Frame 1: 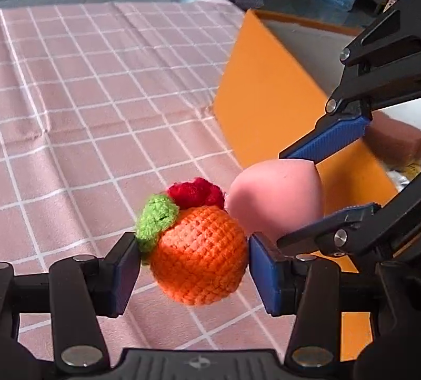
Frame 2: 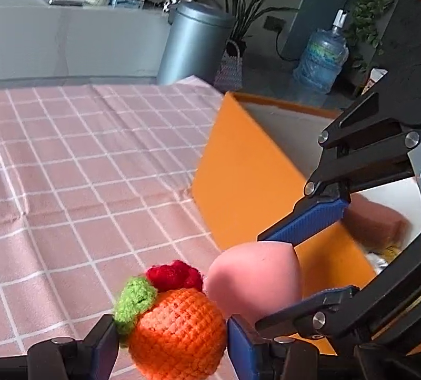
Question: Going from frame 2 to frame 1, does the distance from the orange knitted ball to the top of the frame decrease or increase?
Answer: decrease

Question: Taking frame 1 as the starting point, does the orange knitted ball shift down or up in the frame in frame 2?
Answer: down

